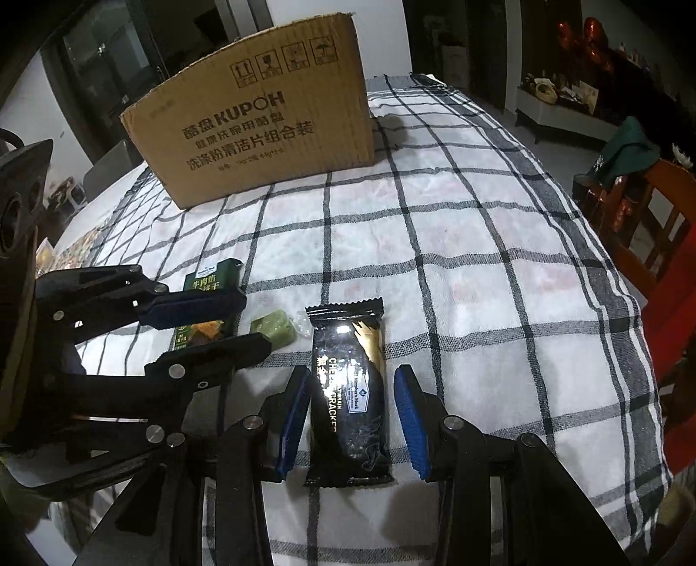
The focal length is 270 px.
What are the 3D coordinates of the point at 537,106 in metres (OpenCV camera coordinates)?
(1.371, -1.427, 1.219)

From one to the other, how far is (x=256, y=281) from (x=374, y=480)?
145mm

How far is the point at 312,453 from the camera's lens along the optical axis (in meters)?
0.108

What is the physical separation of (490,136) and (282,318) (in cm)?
29.7

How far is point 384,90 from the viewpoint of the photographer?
0.385 metres

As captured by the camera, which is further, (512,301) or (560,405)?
(512,301)

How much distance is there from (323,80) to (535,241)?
197 mm

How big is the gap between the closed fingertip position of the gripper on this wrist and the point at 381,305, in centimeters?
3.8

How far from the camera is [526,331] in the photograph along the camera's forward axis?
0.126 metres

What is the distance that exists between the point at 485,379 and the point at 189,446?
13.0 centimetres

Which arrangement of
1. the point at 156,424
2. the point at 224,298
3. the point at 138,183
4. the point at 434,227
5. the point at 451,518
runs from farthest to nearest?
the point at 138,183, the point at 434,227, the point at 224,298, the point at 156,424, the point at 451,518

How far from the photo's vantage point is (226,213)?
0.237 metres

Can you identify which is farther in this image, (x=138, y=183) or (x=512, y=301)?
(x=138, y=183)

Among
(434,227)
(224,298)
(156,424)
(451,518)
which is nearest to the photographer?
(451,518)

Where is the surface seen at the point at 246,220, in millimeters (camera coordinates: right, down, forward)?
(-95, -72, 221)

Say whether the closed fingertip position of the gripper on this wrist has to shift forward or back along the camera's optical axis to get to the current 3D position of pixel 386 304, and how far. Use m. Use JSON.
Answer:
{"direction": "forward", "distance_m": 0.022}

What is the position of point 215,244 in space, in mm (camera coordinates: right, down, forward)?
(-122, -50, 214)

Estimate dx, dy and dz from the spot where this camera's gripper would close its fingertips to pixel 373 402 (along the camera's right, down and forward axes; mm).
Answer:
(9, 10, -13)

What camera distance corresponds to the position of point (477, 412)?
0.111m

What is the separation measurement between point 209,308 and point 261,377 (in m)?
0.048

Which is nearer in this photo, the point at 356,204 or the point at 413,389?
the point at 413,389

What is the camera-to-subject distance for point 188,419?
0.133m

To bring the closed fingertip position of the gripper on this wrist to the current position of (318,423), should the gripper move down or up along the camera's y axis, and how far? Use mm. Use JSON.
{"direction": "down", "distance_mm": 20}

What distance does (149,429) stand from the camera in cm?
6.2

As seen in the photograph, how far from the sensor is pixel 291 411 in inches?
3.39

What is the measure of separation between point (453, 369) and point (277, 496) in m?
0.111

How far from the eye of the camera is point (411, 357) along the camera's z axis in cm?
12.9
